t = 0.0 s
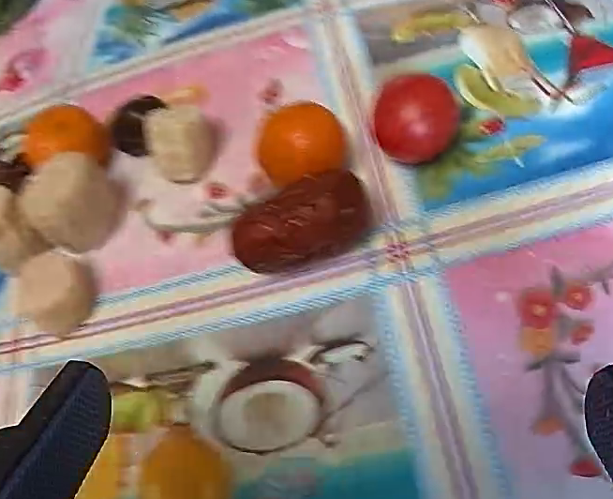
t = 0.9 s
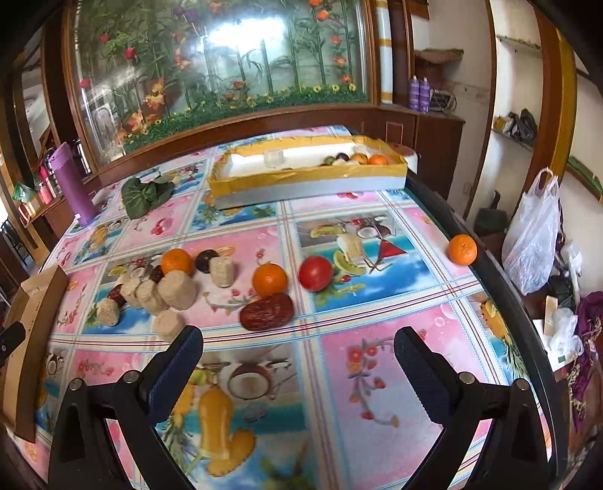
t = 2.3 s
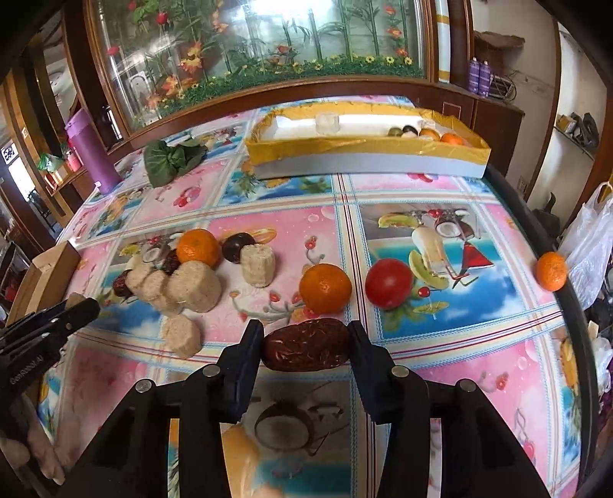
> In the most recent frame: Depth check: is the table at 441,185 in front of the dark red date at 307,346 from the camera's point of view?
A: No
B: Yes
A
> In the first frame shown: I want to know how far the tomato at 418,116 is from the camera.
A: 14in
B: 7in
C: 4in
B
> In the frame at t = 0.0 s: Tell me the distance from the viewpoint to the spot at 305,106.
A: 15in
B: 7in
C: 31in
B
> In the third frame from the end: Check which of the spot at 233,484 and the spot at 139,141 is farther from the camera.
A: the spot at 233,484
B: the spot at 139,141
B
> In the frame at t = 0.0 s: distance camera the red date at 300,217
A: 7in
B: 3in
A
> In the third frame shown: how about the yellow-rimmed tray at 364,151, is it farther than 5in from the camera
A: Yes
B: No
A
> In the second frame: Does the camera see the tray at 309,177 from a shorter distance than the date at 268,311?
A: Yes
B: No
B
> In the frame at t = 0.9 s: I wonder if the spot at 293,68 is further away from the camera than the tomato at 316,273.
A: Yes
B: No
A
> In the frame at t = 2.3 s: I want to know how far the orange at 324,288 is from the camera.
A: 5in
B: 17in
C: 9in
A
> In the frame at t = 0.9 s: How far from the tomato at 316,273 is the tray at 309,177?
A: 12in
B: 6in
B
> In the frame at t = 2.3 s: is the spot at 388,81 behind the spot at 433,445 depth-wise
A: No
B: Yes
B
